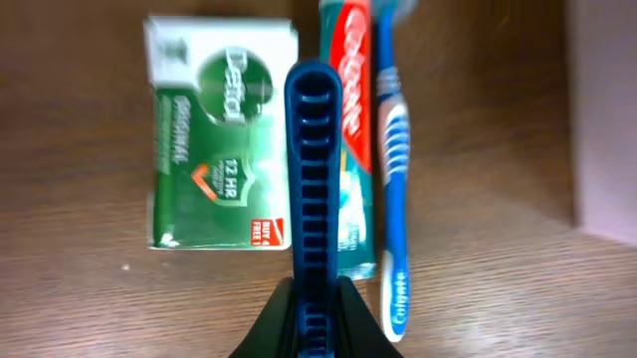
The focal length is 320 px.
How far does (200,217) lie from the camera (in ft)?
0.392

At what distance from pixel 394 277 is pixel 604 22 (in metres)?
0.163

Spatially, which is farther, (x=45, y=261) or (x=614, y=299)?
(x=614, y=299)

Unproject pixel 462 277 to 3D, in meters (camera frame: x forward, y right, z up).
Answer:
(0.165, 0.073, -0.050)

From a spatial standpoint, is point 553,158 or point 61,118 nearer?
point 61,118

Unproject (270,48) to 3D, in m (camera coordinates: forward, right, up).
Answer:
(0.119, -0.018, 0.049)

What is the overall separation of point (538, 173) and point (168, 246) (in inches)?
6.95

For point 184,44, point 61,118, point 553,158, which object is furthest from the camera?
point 553,158

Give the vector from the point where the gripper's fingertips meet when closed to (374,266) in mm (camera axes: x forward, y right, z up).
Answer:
(57, 27, -7)

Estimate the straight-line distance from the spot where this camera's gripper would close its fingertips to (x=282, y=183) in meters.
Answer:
0.044

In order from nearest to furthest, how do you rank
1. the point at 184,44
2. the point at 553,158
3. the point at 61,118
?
the point at 184,44, the point at 61,118, the point at 553,158

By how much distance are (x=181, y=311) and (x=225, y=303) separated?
0.021 meters

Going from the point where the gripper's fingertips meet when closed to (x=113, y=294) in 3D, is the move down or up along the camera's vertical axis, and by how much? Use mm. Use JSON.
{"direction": "down", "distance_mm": 20}

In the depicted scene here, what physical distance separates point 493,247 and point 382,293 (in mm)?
63

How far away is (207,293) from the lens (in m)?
0.153

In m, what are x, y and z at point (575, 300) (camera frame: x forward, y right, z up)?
(0.172, 0.138, -0.065)

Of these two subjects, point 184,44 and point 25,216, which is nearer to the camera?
point 184,44

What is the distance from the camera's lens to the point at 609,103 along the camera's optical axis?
5.69 inches

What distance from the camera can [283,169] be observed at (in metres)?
0.122

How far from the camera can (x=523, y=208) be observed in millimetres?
164

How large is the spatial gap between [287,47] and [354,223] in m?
0.078

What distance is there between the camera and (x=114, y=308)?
14.9 cm

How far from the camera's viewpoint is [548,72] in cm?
15.9

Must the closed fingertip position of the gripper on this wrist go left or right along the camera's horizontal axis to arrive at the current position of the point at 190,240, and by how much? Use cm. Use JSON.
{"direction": "left", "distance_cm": 4.7}

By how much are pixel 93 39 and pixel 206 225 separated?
0.321 feet

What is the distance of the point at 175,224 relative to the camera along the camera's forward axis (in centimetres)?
12.0

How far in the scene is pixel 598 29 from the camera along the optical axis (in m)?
0.159
